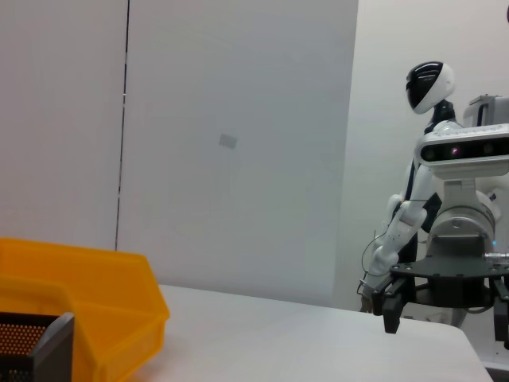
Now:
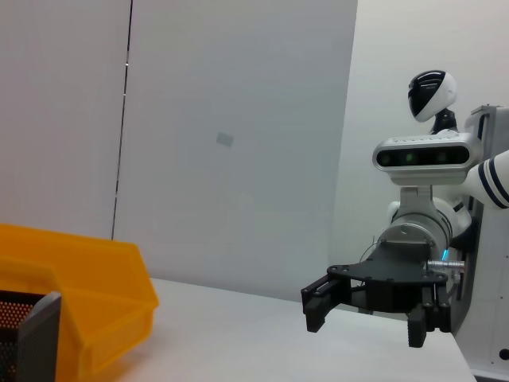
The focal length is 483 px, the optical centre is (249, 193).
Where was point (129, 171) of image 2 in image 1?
[131, 176]
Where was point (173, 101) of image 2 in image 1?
[174, 103]
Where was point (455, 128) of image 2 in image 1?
[454, 119]
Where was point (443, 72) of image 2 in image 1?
[440, 63]
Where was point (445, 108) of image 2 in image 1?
[444, 99]
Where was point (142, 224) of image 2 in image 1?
[146, 229]
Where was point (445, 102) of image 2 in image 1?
[444, 93]
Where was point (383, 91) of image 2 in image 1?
[380, 83]
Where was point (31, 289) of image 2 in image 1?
[41, 309]
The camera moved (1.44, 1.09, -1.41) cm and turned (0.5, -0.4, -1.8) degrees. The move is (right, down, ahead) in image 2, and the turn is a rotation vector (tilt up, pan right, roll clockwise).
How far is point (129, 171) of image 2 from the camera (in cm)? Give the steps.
Match in image 1: (131, 176)
Lens distortion: small
With the camera's turn undone = (131, 176) rotated by (-0.5, 0.4, 1.8) degrees = (135, 177)
Shift in x = 135 − 129 = 6 px, too small to triangulate
Depth by eye ≈ 88.0 cm
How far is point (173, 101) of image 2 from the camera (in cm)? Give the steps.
Match in image 1: (174, 103)
Lens distortion: small
With the camera's turn undone = (174, 103) rotated by (-0.5, 0.4, 1.8) degrees = (180, 105)
Shift in x = 180 − 173 = 7 px, too small to triangulate
Depth by eye ≈ 85.8 cm
